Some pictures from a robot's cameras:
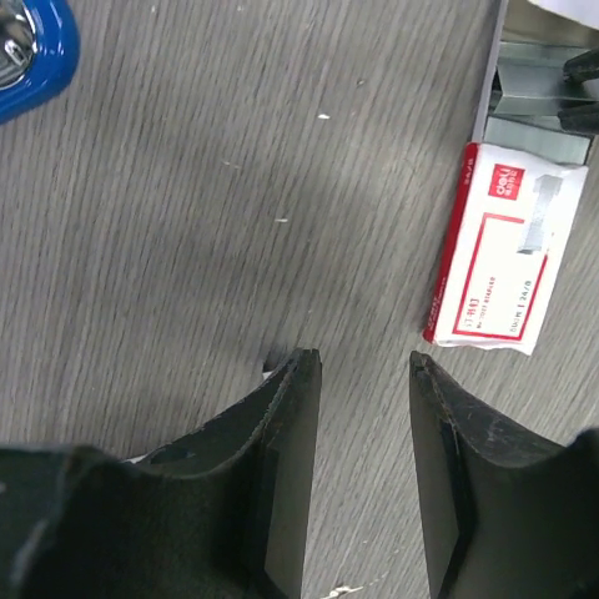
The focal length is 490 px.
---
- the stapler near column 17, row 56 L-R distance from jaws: 8.8 cm left
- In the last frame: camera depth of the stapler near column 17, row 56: 12.5 cm
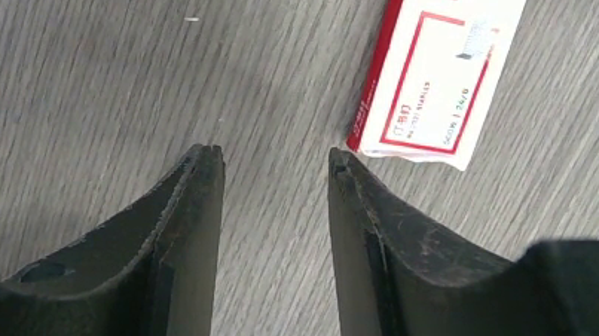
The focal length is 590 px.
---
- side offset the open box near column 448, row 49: 5.2 cm right
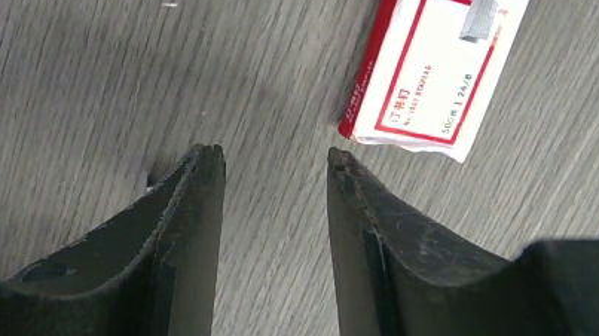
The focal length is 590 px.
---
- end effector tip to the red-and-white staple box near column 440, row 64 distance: 5.5 cm
